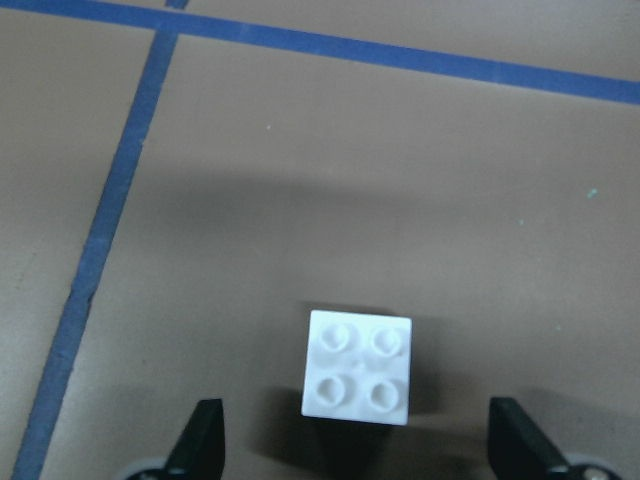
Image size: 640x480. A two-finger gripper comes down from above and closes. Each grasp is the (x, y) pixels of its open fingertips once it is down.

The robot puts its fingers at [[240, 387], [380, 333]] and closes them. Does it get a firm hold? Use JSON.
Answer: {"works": false, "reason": "finger_hits_object"}

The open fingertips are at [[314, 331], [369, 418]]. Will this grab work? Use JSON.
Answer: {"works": false, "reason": "too_narrow"}

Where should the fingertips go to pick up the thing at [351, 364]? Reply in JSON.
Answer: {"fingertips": [[277, 359], [436, 366]]}

